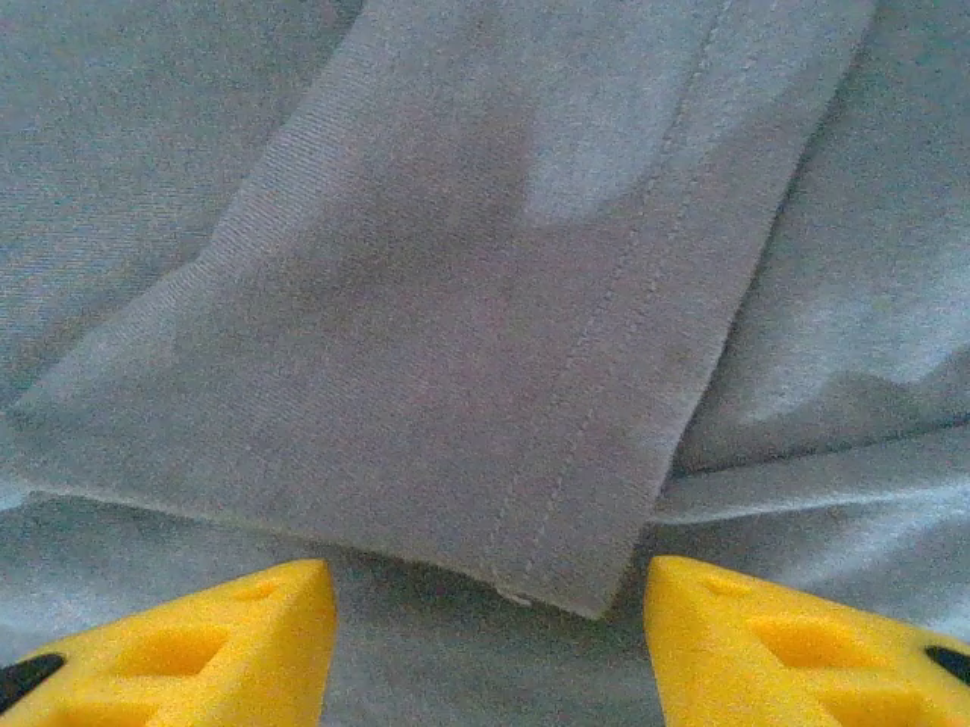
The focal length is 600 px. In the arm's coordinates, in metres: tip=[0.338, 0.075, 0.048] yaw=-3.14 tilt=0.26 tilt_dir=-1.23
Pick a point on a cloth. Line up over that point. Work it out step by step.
Cloth: pixel (435, 344)
Spot straight below the gripper: (489, 578)
Offset right in the image ~ -0.010 m
Offset up in the image ~ 0.037 m
Image right, in the arm's axes = (cos(yaw), sin(yaw)) = (cos(-3.14), sin(-3.14)) = (-1.000, -0.002)
Image up, in the arm's axes = (-sin(yaw), cos(yaw)) = (0.002, -1.000)
Move = offset right * image right + offset up * image up = -0.010 * (-1.000, -0.002) + 0.037 * (0.002, -1.000) = (0.010, -0.037) m
Target = tip + move = (0.338, 0.075) + (0.010, -0.037) = (0.348, 0.038) m
Distance to move = sqrt(0.010**2 + (-0.037)**2) = 0.038 m
Lined up before moving (within 0.02 m)? 0.038 >= 0.02, so no
